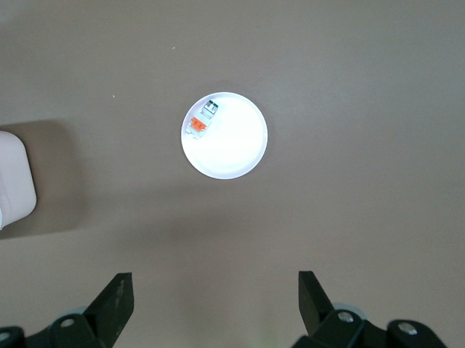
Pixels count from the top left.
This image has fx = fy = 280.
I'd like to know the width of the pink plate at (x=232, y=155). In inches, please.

7.3 in

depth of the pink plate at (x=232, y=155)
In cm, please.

61.9 cm

